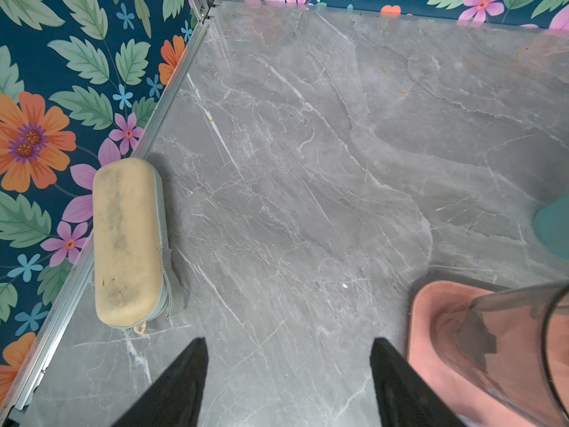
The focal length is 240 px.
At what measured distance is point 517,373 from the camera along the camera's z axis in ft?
0.394

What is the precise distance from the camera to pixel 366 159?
0.307m

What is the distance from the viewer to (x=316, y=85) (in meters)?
0.354

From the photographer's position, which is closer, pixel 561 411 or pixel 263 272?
pixel 561 411

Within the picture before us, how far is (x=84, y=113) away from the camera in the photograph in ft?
1.097

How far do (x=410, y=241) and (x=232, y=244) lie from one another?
0.208 metres

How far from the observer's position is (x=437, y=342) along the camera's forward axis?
21.9 cm

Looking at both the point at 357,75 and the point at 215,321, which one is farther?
the point at 357,75

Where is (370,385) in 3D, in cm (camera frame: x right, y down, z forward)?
(8.4, 15.7, 22.9)

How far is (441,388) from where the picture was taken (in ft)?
0.720

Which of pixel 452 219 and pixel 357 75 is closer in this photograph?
pixel 452 219

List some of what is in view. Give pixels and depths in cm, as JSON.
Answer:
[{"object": "beige case", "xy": [126, 240], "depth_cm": 25.6}, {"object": "table", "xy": [296, 166], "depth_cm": 31.5}]

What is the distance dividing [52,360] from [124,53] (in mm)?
393

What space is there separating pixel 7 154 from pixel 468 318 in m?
0.467

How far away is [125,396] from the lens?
0.252 meters

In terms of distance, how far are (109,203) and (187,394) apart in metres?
0.263

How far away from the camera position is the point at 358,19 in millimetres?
388

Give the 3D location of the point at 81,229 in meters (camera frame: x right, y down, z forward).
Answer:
(-0.298, 0.022, 0.360)
